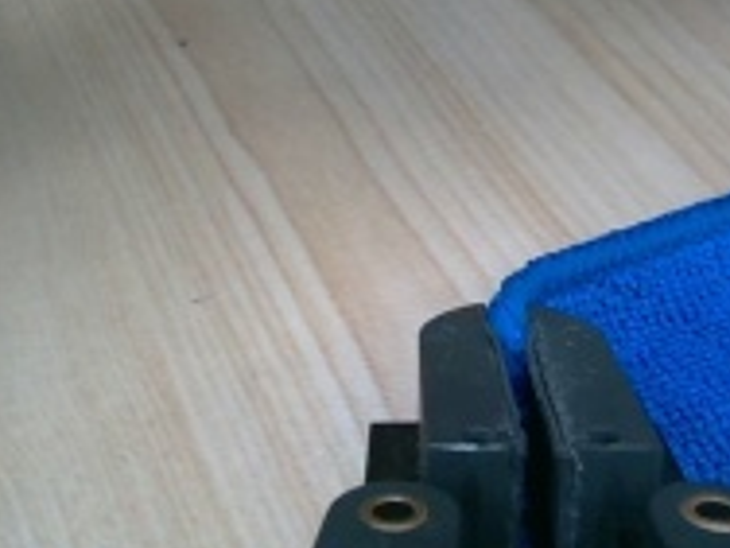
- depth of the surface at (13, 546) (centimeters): 12.6
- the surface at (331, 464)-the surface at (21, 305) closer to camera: surface at (331, 464)
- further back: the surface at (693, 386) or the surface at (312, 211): surface at (312, 211)
